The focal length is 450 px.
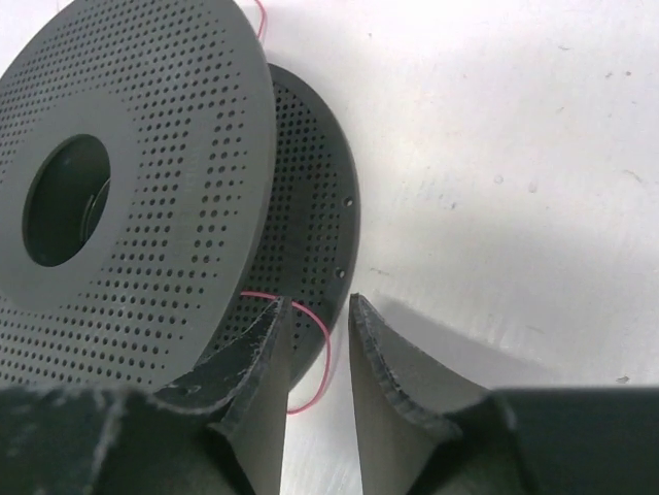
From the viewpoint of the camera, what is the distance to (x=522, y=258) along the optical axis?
15.4 cm

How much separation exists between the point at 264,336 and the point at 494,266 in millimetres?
95

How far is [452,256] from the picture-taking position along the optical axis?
0.165 m

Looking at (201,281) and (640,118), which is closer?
(201,281)

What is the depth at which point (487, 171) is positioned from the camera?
167 millimetres

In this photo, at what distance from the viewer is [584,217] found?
0.149 m

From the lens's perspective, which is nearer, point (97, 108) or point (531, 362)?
point (531, 362)

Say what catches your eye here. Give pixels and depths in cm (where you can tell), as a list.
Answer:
- white table [557,155]: 15.7 cm
- dark perforated spool [144,175]: 15.0 cm
- cables [327,345]

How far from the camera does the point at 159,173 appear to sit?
5.81 inches

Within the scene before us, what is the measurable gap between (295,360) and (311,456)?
0.122 ft

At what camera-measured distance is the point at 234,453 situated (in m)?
0.053

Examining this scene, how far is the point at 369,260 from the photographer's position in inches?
7.07

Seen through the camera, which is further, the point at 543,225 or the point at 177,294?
the point at 543,225

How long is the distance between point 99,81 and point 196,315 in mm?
117

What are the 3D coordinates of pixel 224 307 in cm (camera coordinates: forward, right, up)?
(12.0, -2.9, -1.6)

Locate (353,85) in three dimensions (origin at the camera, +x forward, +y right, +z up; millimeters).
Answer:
(204, 10, 76)

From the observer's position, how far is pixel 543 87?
0.165 meters

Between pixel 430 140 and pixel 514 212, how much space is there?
4.6 cm
